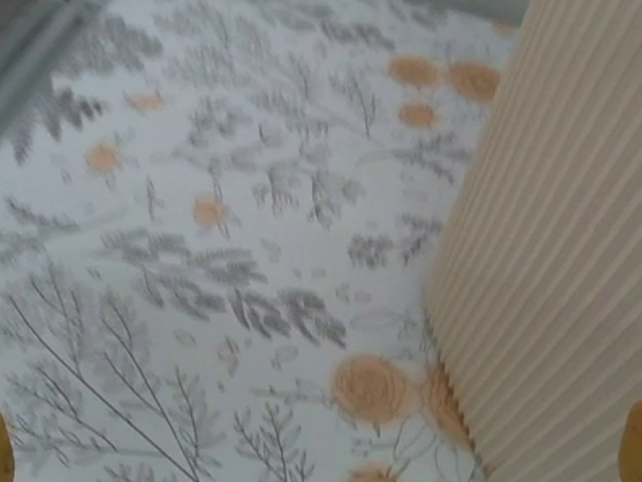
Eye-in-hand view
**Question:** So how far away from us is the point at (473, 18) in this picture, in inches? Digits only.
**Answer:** 16.5

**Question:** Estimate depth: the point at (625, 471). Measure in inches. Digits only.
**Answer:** 3.8

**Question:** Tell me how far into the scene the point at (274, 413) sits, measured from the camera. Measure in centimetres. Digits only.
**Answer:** 23.7

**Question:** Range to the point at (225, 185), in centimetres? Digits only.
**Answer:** 29.7

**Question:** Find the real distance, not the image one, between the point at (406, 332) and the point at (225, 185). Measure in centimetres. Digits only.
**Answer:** 10.6

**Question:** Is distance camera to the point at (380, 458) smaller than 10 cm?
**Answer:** no

